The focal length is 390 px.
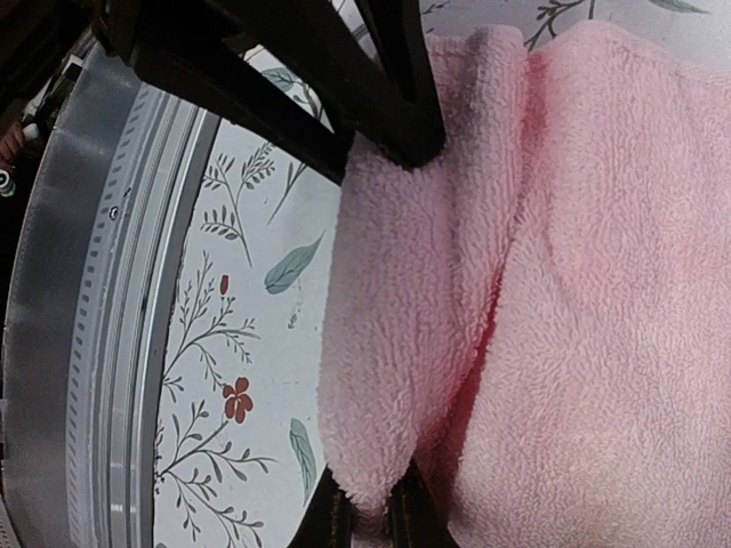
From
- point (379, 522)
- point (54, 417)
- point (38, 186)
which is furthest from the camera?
point (38, 186)

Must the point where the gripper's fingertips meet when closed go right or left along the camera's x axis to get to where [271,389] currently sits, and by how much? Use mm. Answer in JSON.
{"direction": "left", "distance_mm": 37}

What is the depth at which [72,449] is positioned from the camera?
0.726ft

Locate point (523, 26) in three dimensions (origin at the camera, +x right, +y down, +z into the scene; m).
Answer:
(0.057, -0.089, 0.114)

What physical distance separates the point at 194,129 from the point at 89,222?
0.475 feet

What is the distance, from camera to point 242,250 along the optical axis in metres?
0.16

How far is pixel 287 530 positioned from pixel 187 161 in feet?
0.62

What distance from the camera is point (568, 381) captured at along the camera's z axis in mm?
79

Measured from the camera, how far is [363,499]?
7.3 centimetres

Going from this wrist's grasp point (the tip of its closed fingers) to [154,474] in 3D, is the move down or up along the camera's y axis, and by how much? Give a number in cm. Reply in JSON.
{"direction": "down", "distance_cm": 5.4}

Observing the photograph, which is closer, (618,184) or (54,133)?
(618,184)

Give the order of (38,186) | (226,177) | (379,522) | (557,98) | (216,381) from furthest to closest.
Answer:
(38,186), (226,177), (216,381), (557,98), (379,522)

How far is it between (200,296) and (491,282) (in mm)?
131

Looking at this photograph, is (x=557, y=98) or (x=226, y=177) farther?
(x=226, y=177)

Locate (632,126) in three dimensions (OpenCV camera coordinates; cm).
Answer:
(7.2, -4.0, 8.4)

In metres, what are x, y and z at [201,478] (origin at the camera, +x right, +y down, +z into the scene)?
(-0.074, 0.093, 0.147)

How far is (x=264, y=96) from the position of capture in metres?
0.09

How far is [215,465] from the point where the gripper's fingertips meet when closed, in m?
0.09

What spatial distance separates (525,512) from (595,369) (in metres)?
0.04

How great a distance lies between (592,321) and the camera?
8.0 cm

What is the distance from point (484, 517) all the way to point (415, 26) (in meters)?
0.12

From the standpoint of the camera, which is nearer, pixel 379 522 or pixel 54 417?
pixel 379 522

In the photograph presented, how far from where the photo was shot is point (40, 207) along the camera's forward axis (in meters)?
0.40

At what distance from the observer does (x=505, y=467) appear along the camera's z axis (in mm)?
79

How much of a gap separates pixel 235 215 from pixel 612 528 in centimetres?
17.5

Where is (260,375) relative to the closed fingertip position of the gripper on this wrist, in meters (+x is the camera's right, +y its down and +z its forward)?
(-0.041, -0.013, 0.047)

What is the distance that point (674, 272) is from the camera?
74 mm
